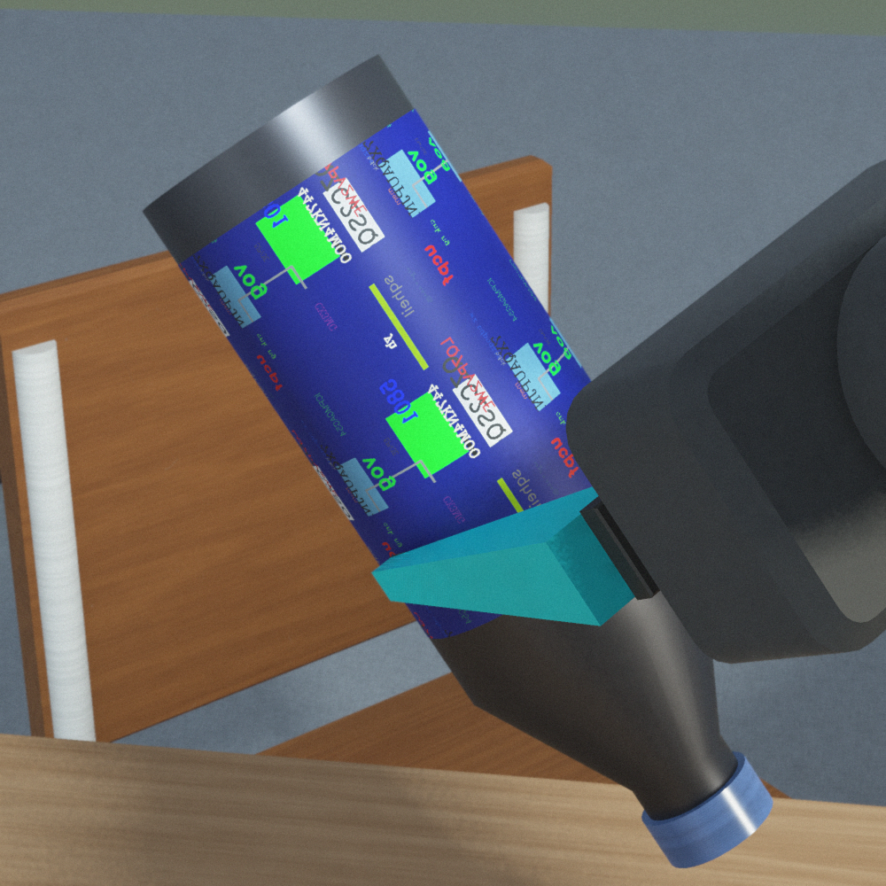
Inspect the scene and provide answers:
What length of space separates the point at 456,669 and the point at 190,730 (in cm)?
189.8

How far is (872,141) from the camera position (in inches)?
164.58

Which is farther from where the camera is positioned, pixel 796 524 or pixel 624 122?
pixel 624 122

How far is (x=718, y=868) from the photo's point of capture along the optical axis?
0.645 m

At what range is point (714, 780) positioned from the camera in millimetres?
519

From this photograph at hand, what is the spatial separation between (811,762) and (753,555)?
78.99 inches

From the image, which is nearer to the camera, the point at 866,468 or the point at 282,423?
the point at 866,468

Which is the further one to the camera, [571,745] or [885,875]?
[885,875]

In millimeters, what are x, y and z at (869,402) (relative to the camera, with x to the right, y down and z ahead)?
(69, -7, 349)

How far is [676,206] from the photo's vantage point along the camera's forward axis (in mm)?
3861

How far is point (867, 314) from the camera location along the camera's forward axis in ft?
1.143

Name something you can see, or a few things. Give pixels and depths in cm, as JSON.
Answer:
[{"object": "bottle", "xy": [445, 424], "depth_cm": 48.3}]

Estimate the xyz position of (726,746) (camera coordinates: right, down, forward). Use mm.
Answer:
(69, 74, 527)

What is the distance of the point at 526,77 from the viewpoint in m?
4.593

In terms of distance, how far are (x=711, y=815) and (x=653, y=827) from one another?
0.016 m

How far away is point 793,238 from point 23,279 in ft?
10.790

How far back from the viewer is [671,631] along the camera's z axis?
0.500 metres

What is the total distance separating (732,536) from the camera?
35.4cm
